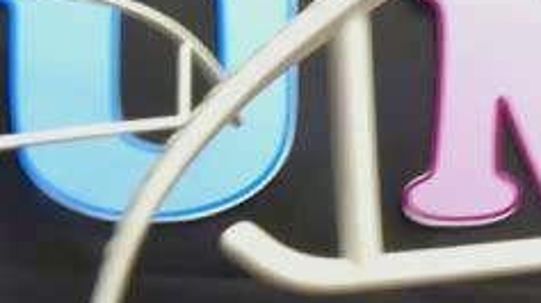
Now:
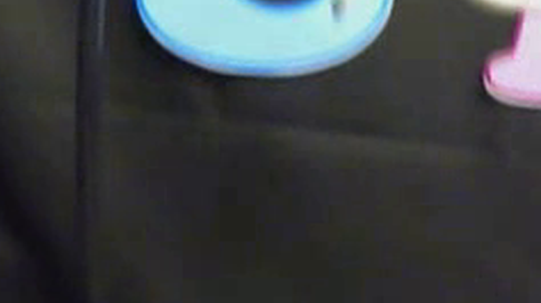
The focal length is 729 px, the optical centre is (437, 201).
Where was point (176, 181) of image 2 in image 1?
out of view
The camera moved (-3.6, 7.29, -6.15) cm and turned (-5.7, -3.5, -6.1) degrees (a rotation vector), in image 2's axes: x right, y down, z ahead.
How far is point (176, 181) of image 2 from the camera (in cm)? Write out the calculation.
In image 1: out of view, so can't triangulate
Depth by eye ~ 76.1 cm
